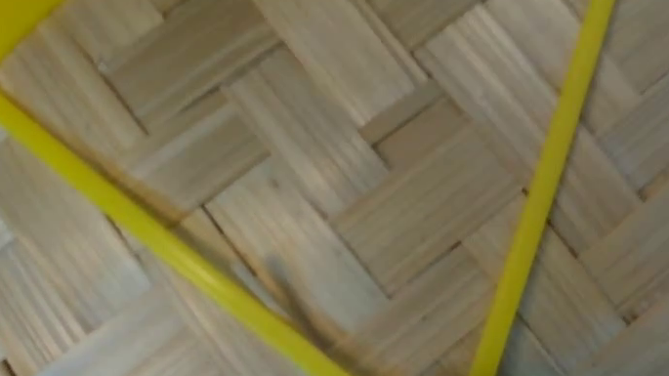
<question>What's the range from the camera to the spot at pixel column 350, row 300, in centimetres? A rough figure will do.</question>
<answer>approx. 14 centimetres</answer>
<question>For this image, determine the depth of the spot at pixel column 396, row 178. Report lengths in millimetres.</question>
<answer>approx. 147 millimetres</answer>
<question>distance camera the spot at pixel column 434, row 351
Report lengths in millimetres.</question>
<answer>approx. 144 millimetres</answer>
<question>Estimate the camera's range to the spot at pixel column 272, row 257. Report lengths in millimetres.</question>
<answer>approx. 147 millimetres</answer>
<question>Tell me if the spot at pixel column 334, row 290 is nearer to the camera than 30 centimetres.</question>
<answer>yes</answer>
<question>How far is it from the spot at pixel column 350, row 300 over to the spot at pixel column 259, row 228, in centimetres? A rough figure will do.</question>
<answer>approx. 2 centimetres</answer>
